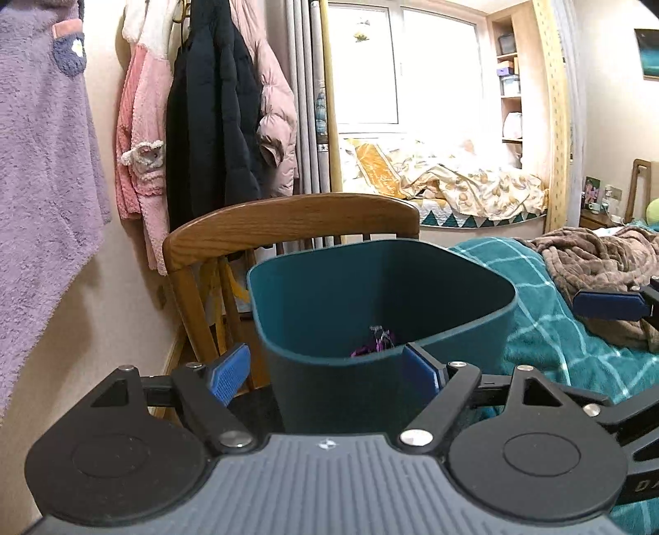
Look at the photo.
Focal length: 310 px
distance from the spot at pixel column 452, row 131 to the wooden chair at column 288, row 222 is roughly 7.4 feet
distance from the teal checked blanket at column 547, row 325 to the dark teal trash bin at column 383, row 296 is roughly 1.0 feet
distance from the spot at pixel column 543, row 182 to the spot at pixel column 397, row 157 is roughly 3.9 feet
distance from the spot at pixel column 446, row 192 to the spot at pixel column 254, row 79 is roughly 3.8 feet
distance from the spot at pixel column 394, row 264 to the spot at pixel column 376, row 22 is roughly 7.6 feet
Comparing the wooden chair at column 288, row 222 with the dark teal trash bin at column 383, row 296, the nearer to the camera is the dark teal trash bin.
